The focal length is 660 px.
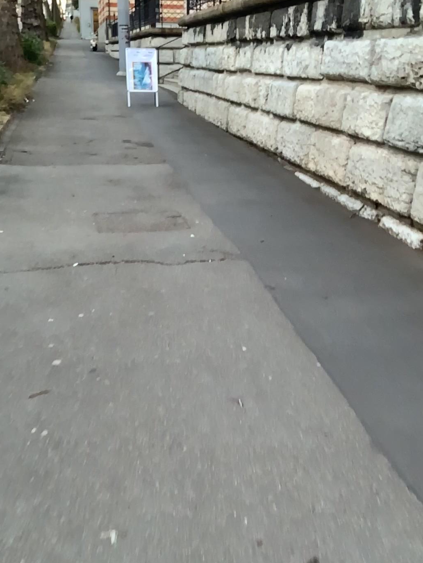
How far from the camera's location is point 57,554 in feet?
6.34

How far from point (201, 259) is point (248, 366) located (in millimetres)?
1415

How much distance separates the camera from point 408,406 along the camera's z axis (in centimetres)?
271

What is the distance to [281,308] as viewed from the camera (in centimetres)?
366

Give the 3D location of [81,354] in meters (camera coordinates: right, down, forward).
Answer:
(-0.61, 0.35, 3.11)

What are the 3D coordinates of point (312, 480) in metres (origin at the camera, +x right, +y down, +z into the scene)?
(0.35, 0.69, 2.26)

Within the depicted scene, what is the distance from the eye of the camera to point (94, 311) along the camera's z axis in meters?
3.55

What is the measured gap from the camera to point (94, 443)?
2.45 meters

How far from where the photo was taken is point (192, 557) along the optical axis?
75.7 inches

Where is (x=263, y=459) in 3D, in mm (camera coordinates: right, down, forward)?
(187, 641, 2371)

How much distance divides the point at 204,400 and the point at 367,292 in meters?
1.53

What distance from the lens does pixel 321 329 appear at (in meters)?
3.40

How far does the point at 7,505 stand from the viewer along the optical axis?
2.13 meters

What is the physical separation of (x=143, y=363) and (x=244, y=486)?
3.20 feet

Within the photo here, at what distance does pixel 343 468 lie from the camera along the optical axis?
232cm
